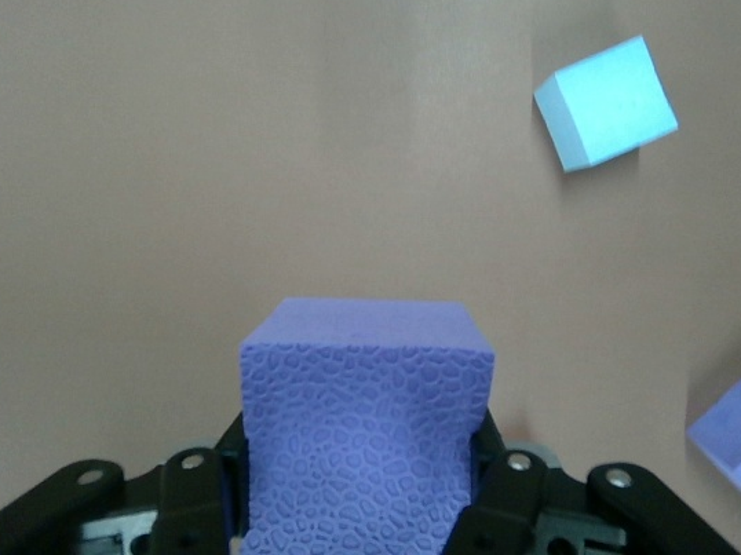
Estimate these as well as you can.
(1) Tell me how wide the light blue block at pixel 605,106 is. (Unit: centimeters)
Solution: 7 cm.
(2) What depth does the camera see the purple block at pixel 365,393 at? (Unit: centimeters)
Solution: 13 cm.
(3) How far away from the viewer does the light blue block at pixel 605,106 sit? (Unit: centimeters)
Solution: 33 cm.
